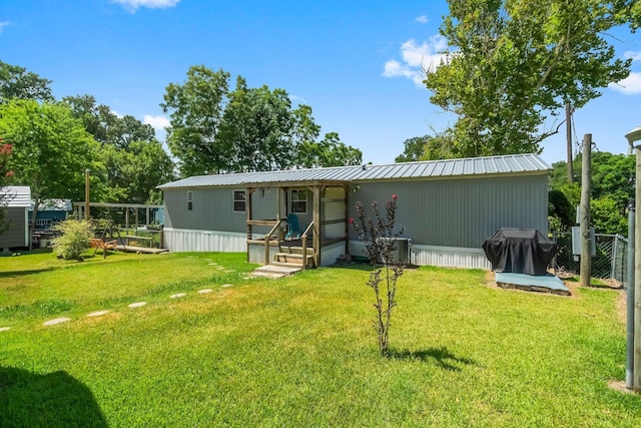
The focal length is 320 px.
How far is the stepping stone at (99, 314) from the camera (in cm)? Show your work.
Endpoints: (86, 315), (108, 312)
Real size ≈ 36.4 cm
Apparent size = √((108 - 86)² + (315 - 312)²) = 22 px
Distance = focal length · real size / apparent size = 320 · 36.4 / 22 = 529.5 cm
